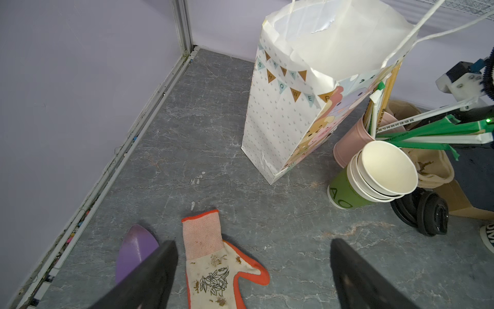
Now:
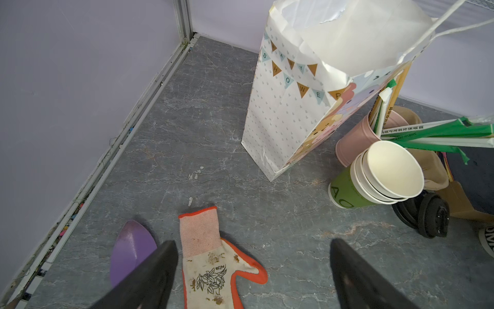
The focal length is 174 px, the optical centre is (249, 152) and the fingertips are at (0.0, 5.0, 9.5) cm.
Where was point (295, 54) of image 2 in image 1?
[287, 62]
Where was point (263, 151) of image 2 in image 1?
[262, 155]
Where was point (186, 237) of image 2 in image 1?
[189, 240]
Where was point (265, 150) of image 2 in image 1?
[264, 153]
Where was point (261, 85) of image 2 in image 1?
[258, 91]
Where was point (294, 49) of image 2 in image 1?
[286, 57]
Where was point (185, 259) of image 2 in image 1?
[189, 261]
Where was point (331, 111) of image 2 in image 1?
[322, 113]
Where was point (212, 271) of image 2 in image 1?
[215, 273]
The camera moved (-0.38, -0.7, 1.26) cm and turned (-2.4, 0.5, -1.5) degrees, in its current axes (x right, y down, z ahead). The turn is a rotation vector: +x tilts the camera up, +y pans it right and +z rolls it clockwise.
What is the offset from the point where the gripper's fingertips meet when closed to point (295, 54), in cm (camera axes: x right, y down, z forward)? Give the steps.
In image 1: (287, 62)
Lens distortion: small
With the camera's turn undone = (287, 62) rotated by (2.4, -0.5, 1.5) degrees = (289, 54)
Shift in x = 289 - 295 = -6 px, too small to triangulate
Depth by eye ≈ 16.9 cm
Right of the camera ≈ 4.5 cm
Down from the camera ≈ -8.9 cm
Offset = (right, down, depth) - fingertips = (4.5, -8.9, 16.9) - (0.0, 5.0, 9.5) = (4.5, -13.9, 7.4) cm
Between the fingers? no
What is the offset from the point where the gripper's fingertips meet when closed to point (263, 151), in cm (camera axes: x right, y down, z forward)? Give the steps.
In image 1: (262, 155)
Lens distortion: small
With the camera's turn undone = (262, 155) rotated by (2.4, -0.5, 1.5) degrees = (260, 148)
Shift in x = 260 - 263 = -3 px, too small to triangulate
Depth by eye ≈ 34.2 cm
Right of the camera = (x - centre x) × depth / focal length = (263 - 249) × 34.2 / 174 = 2.8 cm
Down from the camera = (y - centre y) × depth / focal length = (151 - 152) × 34.2 / 174 = -0.2 cm
Offset = (right, down, depth) - fingertips = (2.8, -0.2, 34.2) - (0.0, 5.0, 9.5) = (2.8, -5.2, 24.7) cm
Between the fingers? no
